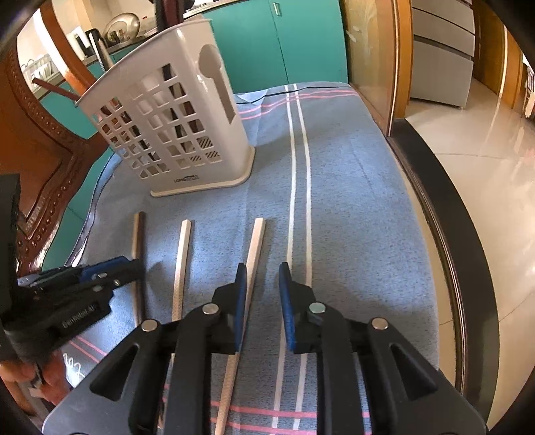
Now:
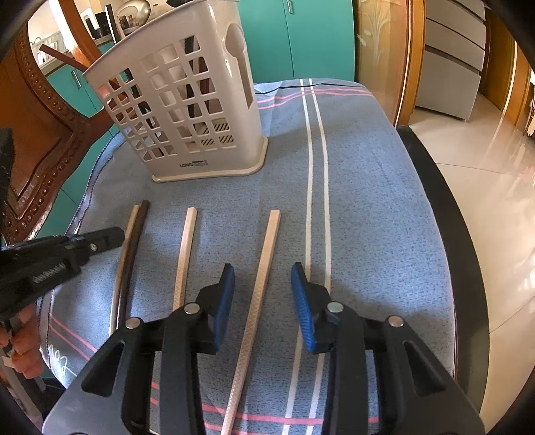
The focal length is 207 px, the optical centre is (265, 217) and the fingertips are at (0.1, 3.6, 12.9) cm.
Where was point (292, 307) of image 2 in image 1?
[275, 307]
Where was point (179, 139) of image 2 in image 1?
[170, 157]
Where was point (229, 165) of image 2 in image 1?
[218, 177]
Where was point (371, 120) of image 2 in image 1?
[353, 121]
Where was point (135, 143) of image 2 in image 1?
[131, 163]
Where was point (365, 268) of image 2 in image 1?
[345, 269]
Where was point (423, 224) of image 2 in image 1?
[403, 222]
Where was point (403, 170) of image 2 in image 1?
[384, 169]
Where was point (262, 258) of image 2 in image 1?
[247, 263]
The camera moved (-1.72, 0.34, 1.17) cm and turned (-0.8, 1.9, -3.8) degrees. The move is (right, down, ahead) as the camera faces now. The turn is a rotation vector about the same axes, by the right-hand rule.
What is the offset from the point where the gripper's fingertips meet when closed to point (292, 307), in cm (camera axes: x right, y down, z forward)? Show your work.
Same point in image 1: (275, 307)
Lens distortion: small
With the camera's turn undone = (275, 307) rotated by (0.8, -1.9, 3.8) degrees = (262, 304)
Parallax in x = 262 − 292 = -30 px
Pixels from centre = 262 − 265 = -3 px
Depth = (focal length × move right − pixels from centre × move ahead) / parallax = (207 × (-1.72) − (-3) × 1.17) / (-30) = (-356.04 − (-3.51)) / (-30) = -352.53 / (-30) = 11.8 cm
Right of the camera ≈ 1.6 cm
Down from the camera ≈ 5.5 cm
Offset = (right, down, depth) − fingertips = (1.6, 5.5, 11.8) − (0.1, 3.6, 12.9) = (1.5, 1.9, -1.1) cm
If I closed now, would that point be between the fingertips? maybe
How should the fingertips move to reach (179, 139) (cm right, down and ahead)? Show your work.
Same point in image 1: (170, 157)
Lens distortion: too large to triangulate
Depth by eye ≈ 16.7 cm
Right of the camera ≈ -7.8 cm
Down from the camera ≈ -7.1 cm
Offset = (right, down, depth) − fingertips = (-7.8, -7.1, 16.7) − (0.1, 3.6, 12.9) = (-7.9, -10.7, 3.8) cm
If I closed now, would that point be between the fingertips? no
